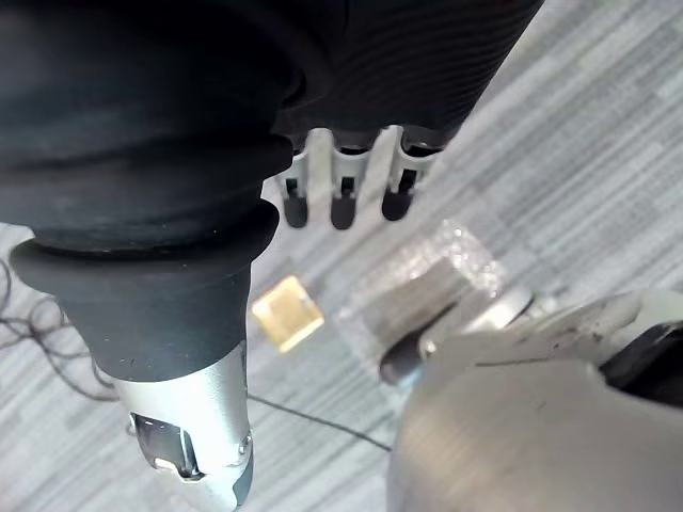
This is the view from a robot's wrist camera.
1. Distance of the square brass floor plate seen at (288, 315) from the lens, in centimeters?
59
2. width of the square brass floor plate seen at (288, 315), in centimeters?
10
